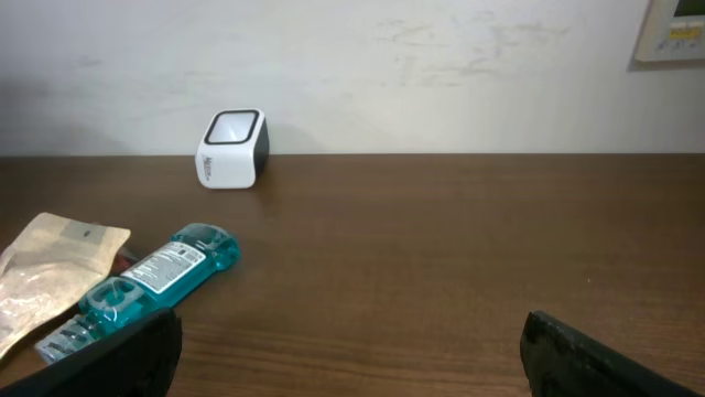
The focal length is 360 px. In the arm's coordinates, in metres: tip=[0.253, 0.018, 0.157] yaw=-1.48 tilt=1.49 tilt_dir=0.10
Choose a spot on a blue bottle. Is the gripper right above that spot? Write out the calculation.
Blue bottle: at (152, 286)
Spot straight below the gripper: below the picture
Error right in the picture ≈ -0.185 m
Error up in the picture ≈ 0.166 m
Picture right, in the arm's axes = (cos(yaw), sin(yaw)) = (cos(-1.48), sin(-1.48)) = (0.091, -0.996)
Picture up, in the arm's axes = (-sin(yaw), cos(yaw)) = (0.996, 0.091)
Move = error right × picture right + error up × picture up = -0.185 × (0.091, -0.996) + 0.166 × (0.996, 0.091) = (0.149, 0.199) m
Goal = tip + move = (0.253, 0.018) + (0.149, 0.199) = (0.402, 0.217) m
Distance to move = √(0.149² + 0.199²) = 0.249 m
Lined up (within 0.02 m)? 0.249 ≥ 0.02, so no
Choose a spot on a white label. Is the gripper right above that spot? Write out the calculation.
White label: at (167, 265)
Spot straight below the gripper: below the picture
Error right in the picture ≈ -0.182 m
Error up in the picture ≈ 0.193 m
Picture right, in the arm's axes = (cos(yaw), sin(yaw)) = (cos(-1.48), sin(-1.48)) = (0.091, -0.996)
Picture up, in the arm's axes = (-sin(yaw), cos(yaw)) = (0.996, 0.091)
Move = error right × picture right + error up × picture up = -0.182 × (0.091, -0.996) + 0.193 × (0.996, 0.091) = (0.176, 0.199) m
Goal = tip + move = (0.253, 0.018) + (0.176, 0.199) = (0.429, 0.217) m
Distance to move = √(0.176² + 0.199²) = 0.266 m
Lined up (within 0.02 m)? 0.266 ≥ 0.02, so no
